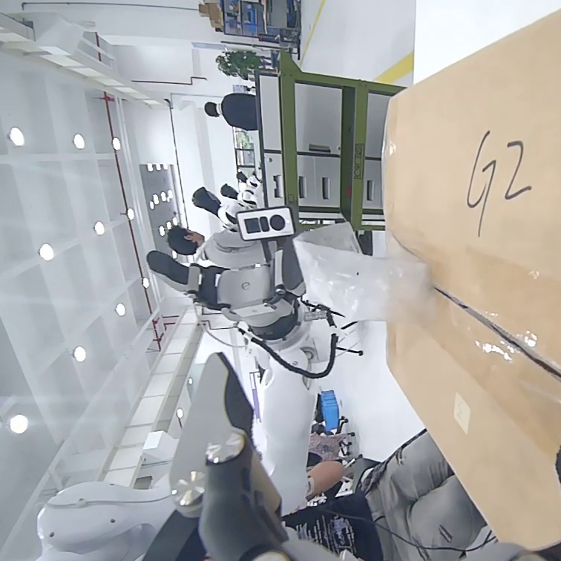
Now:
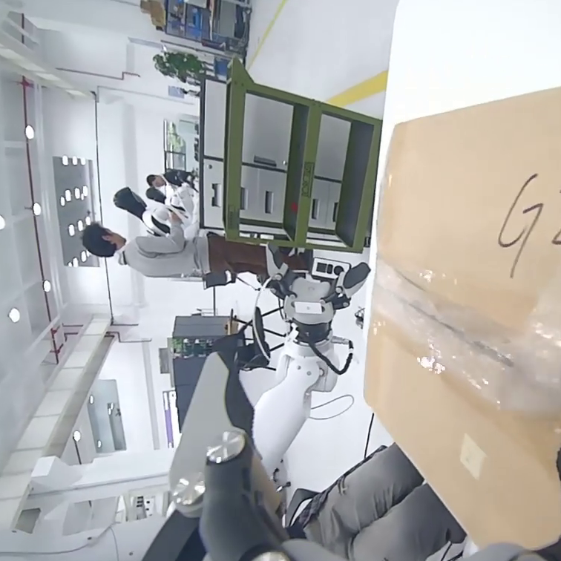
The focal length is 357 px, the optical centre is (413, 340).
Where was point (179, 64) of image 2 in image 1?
[240, 63]
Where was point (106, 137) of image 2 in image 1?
[183, 141]
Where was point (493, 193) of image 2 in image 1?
[459, 155]
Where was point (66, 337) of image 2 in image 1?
[165, 327]
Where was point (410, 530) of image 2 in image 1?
[464, 500]
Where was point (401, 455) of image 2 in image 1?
hidden
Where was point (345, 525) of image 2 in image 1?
[404, 493]
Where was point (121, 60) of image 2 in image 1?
[188, 66]
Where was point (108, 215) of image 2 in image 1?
[191, 214]
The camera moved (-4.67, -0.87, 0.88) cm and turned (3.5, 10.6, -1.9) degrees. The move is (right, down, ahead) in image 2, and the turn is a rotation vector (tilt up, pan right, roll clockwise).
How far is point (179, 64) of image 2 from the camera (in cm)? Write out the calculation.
In image 1: (240, 63)
Lens distortion: too large to triangulate
Depth by eye ≈ 436.7 cm
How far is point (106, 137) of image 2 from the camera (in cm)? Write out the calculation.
In image 1: (183, 141)
Lens distortion: too large to triangulate
Depth by eye ≈ 488.6 cm
